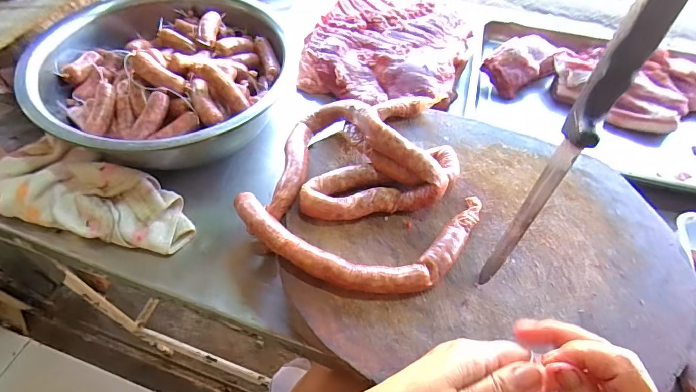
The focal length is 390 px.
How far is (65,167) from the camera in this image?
0.517 metres

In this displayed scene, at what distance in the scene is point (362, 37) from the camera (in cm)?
74.7

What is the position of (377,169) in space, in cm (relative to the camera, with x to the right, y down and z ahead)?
(3.6, -3.3, 47.1)

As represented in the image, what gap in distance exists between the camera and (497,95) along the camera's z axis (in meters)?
0.728

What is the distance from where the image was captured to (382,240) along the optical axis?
43.7 centimetres

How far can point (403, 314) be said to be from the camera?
1.263ft

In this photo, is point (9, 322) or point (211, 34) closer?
point (211, 34)

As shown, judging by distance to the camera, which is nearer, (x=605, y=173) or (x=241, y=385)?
(x=605, y=173)

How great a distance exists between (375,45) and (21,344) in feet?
3.845

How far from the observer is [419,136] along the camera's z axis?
1.758 ft

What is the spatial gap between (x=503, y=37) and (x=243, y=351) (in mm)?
1057

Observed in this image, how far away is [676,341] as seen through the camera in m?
0.389

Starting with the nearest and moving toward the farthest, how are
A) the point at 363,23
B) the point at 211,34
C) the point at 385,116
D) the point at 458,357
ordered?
1. the point at 458,357
2. the point at 385,116
3. the point at 211,34
4. the point at 363,23

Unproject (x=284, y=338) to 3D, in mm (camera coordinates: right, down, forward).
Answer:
(-76, 171, 463)

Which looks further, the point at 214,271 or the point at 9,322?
the point at 9,322

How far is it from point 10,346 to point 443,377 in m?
1.259

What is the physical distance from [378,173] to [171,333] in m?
0.978

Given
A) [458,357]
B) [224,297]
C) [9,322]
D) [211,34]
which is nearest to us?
[458,357]

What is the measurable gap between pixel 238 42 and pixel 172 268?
37.3 cm

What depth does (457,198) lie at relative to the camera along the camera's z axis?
479mm

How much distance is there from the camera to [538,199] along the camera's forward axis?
304 mm

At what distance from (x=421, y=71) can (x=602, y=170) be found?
336 mm

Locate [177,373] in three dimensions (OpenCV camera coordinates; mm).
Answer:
(-465, 483, 1053)
